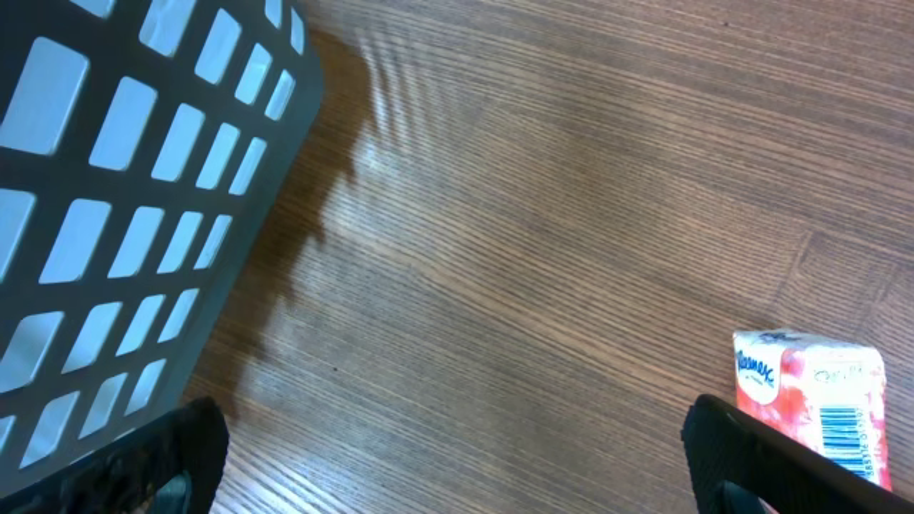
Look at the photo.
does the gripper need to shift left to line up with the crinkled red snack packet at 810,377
no
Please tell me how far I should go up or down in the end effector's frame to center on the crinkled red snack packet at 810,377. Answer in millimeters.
down: 37 mm
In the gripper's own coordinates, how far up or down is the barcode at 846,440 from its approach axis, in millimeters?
down: 55 mm
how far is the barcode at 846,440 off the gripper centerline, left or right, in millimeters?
right: 135 mm
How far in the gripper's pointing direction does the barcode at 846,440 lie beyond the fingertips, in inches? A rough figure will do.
2 in
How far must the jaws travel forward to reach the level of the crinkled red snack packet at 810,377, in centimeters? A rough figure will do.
6 cm
